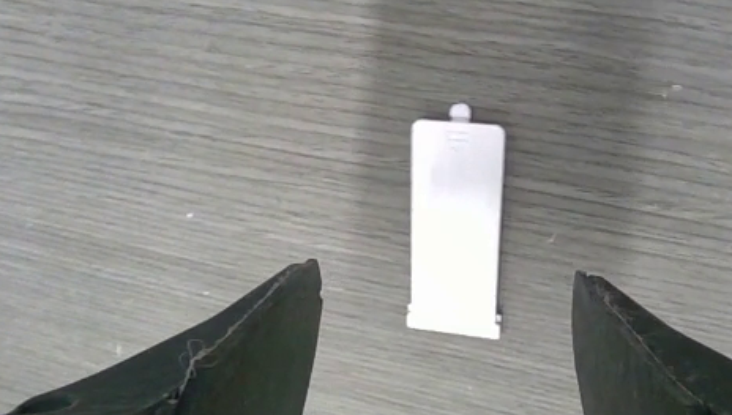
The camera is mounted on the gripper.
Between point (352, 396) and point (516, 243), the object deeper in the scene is point (352, 396).
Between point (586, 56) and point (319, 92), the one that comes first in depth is point (586, 56).
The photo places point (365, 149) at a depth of 185 mm.
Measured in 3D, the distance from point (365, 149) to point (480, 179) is 32 mm.
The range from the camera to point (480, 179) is 175 mm.
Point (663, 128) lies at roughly 157 mm from the camera.
